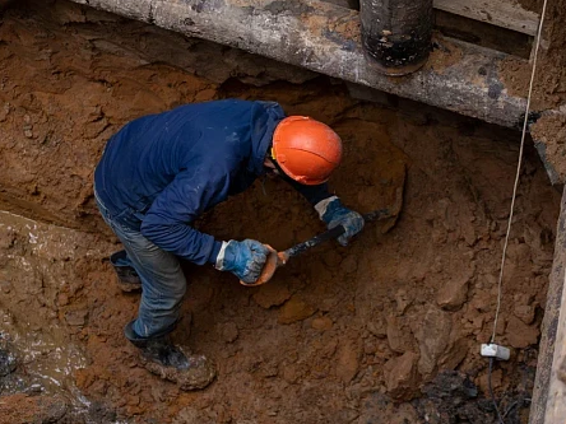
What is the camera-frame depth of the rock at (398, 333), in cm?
557.8
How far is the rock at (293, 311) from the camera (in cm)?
585.5
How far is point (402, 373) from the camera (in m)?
5.41
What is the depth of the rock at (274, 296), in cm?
585.2
